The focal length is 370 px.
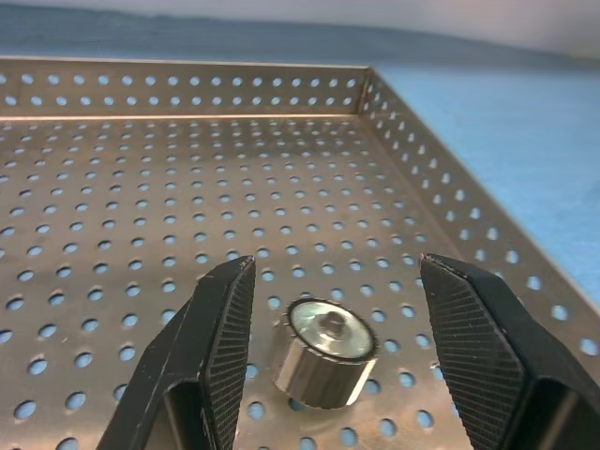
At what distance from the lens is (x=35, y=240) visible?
0.625ft

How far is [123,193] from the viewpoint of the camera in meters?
0.223

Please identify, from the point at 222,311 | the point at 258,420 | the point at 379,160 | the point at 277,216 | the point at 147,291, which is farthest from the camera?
the point at 379,160

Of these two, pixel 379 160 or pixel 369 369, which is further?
pixel 379 160

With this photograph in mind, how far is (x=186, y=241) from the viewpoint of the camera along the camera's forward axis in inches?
8.02

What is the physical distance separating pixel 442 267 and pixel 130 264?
0.512ft

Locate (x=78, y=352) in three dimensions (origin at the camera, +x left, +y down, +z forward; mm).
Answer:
(90, 54, 153)

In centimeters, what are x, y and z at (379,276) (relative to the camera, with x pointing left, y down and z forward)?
(-4.7, 2.9, 20.3)

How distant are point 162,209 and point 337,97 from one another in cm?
17.8

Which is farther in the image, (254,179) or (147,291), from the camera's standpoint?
(254,179)

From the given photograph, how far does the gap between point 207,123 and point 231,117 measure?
0.82 inches

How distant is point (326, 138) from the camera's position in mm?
298

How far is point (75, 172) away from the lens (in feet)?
0.756

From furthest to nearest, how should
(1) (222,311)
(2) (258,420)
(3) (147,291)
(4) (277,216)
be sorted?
(4) (277,216)
(3) (147,291)
(2) (258,420)
(1) (222,311)

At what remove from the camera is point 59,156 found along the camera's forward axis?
0.786 ft

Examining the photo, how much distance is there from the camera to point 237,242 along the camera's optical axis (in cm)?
20.8

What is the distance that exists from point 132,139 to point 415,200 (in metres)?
0.204

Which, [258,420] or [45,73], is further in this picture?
[45,73]

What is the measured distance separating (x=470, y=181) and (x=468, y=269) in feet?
0.494

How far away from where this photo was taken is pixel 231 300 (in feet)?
0.252

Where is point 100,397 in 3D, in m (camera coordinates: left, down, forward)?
(0.075, 0.068, 0.142)

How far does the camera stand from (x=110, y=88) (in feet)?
0.861

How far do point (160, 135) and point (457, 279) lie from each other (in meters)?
0.243
